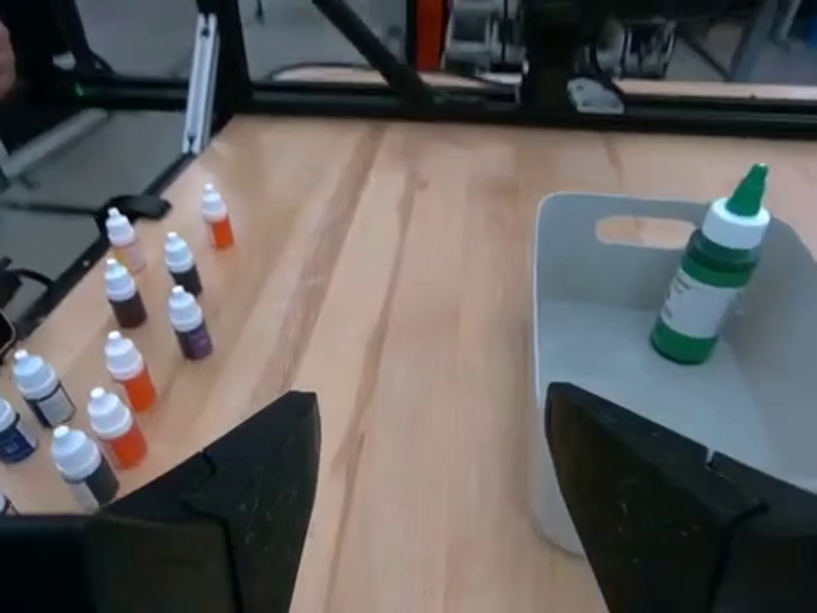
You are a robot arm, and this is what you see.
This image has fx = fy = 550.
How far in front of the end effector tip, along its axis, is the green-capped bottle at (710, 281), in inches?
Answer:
~7.1 in
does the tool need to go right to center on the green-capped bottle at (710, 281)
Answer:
Yes
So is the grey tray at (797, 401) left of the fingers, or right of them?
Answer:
Right
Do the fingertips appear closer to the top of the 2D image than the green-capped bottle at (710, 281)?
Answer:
No
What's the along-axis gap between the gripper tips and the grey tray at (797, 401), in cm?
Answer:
~14.3 cm
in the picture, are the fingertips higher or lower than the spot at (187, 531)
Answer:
Higher
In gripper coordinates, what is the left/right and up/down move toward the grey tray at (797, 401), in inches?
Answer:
Right: 7.7 in / down: 3.2 in
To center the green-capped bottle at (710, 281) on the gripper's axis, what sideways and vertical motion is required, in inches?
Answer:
Right: 6.4 in / down: 1.2 in
